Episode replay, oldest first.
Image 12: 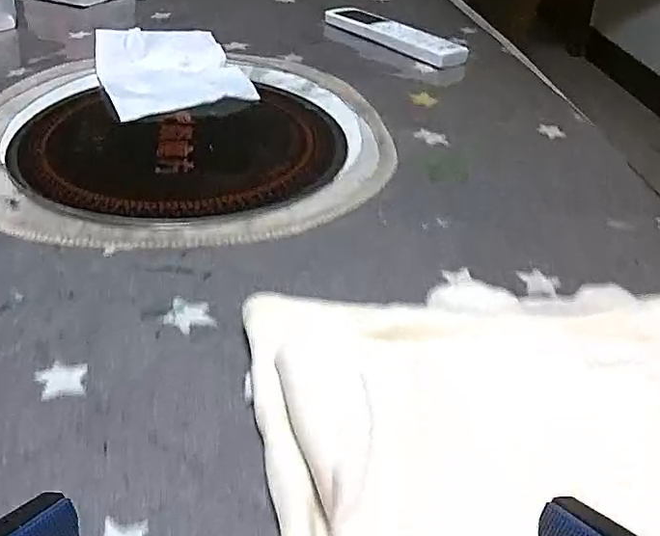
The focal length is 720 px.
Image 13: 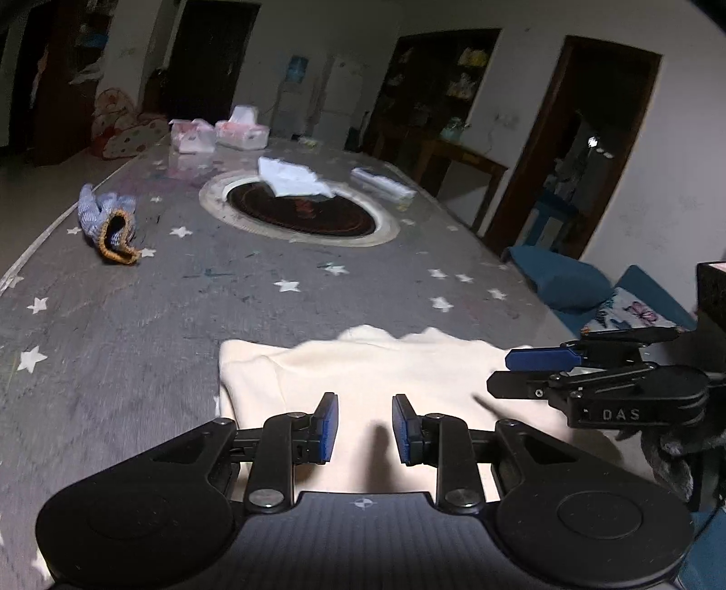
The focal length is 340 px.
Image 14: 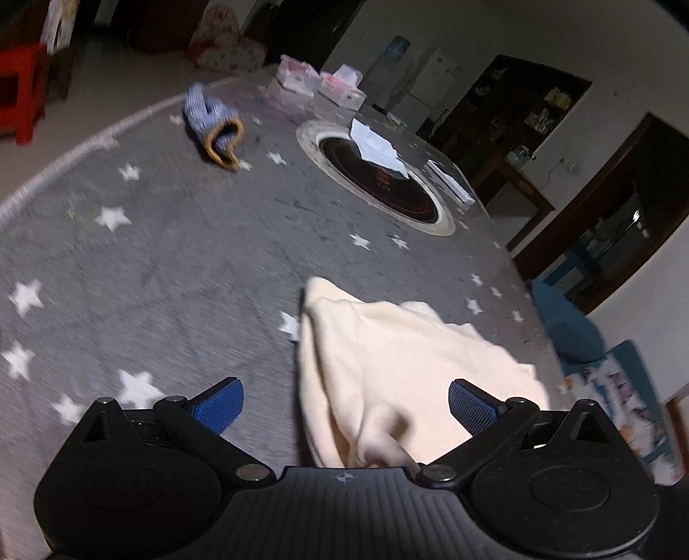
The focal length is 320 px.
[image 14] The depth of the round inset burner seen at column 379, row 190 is 18 inches.
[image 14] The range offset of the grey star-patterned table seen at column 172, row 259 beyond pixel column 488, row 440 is 5 inches.
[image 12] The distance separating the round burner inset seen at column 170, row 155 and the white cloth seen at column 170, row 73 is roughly 5 inches.
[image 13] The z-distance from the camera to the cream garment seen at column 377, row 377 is 8 inches.
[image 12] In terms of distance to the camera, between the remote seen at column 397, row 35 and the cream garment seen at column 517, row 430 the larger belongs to the remote.
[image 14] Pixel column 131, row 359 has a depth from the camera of 5 inches.
